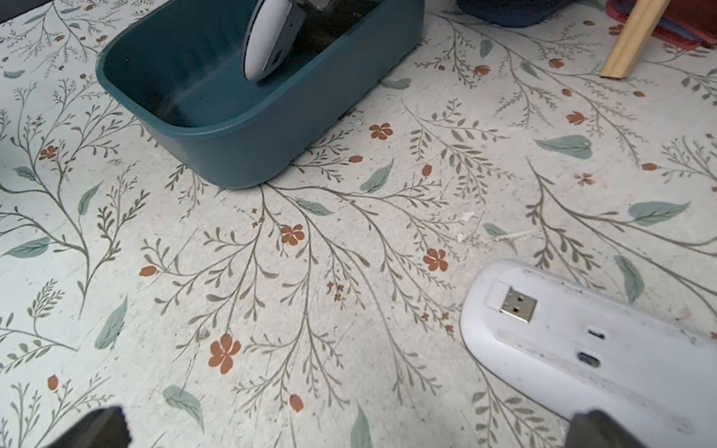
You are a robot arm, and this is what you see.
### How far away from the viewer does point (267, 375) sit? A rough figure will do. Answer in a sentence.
In this image, the depth of point (267, 375) is roughly 9 inches.

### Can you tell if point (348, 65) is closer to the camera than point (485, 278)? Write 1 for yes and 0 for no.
0

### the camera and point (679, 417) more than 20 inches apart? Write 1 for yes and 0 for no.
0

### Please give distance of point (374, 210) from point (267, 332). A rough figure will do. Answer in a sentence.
The distance from point (374, 210) to point (267, 332) is 4 inches.

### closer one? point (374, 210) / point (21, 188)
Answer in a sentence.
Comparing how far point (374, 210) and point (21, 188) are from the camera, the nearer is point (374, 210).

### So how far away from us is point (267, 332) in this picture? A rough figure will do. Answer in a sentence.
The distance between the lens and point (267, 332) is 10 inches.

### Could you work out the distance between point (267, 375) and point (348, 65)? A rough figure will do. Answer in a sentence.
Between point (267, 375) and point (348, 65), the distance is 7 inches.

